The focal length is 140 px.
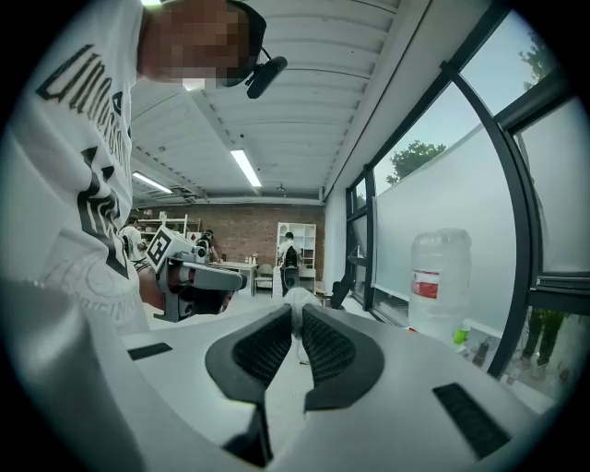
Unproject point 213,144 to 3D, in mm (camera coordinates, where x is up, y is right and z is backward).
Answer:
(1566, -1420, -1867)

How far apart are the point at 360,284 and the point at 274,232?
2580 millimetres

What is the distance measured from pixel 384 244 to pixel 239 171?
313.2 cm

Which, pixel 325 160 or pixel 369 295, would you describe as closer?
pixel 369 295

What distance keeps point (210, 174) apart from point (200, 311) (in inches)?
142.64

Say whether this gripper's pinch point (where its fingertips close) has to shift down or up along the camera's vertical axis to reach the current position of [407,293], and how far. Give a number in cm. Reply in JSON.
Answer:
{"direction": "down", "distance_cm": 51.7}

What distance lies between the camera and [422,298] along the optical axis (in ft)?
1.350

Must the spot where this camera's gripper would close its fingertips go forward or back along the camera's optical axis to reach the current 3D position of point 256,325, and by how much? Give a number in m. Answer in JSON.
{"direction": "back", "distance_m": 0.033}

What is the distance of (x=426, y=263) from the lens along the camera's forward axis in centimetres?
42.9

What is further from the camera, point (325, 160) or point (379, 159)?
point (325, 160)

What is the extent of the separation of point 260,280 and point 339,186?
3.058 meters

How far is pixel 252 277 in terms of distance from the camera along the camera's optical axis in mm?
3351

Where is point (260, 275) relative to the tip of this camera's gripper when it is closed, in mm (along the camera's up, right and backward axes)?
(-1001, -1040, -3628)

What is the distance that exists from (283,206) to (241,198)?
1.213 metres

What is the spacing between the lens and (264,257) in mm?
3813

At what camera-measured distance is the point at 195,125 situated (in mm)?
1418

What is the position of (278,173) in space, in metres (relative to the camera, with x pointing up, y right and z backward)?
(1.458, -0.437, -3.001)

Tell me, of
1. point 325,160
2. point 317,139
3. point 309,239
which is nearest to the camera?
point 317,139

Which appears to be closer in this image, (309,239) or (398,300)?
(398,300)

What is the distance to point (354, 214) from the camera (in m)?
2.525

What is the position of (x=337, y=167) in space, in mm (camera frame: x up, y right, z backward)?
(1328, 754, -2416)

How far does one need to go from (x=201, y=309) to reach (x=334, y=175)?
3.033 meters

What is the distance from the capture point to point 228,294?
232 mm

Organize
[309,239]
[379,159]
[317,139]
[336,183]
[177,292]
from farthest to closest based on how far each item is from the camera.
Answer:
[309,239] > [336,183] > [317,139] > [379,159] > [177,292]

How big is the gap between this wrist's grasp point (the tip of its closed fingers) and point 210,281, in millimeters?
156

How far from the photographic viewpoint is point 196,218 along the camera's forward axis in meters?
3.901

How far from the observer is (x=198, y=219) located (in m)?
3.896
